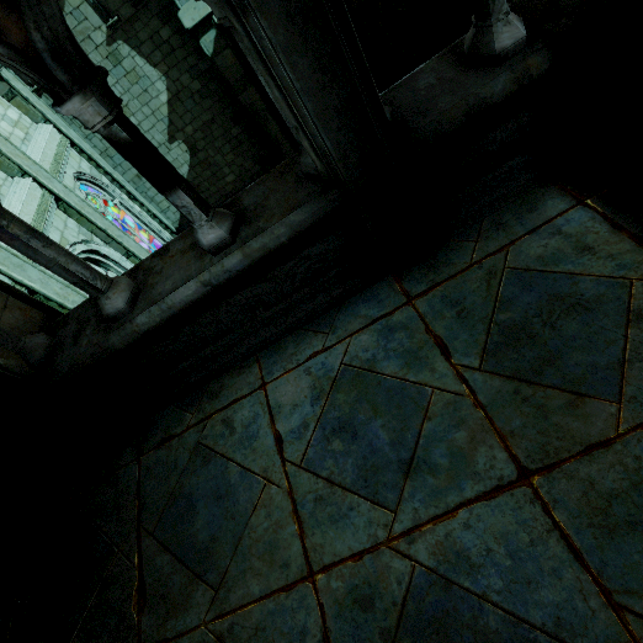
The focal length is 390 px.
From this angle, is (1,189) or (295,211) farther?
(1,189)

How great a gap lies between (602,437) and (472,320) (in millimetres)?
959

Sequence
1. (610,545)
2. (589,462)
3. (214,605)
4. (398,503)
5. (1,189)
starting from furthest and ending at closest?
(1,189) → (214,605) → (398,503) → (589,462) → (610,545)

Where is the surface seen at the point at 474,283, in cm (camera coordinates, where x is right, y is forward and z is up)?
(110, 289, 28)

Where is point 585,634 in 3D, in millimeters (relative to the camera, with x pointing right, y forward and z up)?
(1149, 1869, -1364)

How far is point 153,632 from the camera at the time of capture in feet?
8.92

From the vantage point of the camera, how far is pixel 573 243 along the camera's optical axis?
8.91ft

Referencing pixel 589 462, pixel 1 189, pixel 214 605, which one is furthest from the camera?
pixel 1 189

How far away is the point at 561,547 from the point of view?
2.04 metres

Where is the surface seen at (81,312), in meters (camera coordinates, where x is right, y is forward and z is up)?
(-2.08, 3.31, 0.08)

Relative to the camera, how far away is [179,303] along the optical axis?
285 cm

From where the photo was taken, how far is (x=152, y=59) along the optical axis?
35.4ft

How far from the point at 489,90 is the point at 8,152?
1027 cm

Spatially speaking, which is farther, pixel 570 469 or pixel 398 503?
pixel 398 503

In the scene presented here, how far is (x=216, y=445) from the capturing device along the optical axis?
10.6 ft

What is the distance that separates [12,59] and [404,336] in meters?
2.74

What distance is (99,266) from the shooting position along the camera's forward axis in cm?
1043

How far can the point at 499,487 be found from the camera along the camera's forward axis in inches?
88.9

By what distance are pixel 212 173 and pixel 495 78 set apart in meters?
12.8

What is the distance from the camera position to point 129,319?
9.59 ft

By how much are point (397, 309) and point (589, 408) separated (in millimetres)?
1325

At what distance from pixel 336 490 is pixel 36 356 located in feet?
8.40

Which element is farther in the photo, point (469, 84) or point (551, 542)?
point (469, 84)
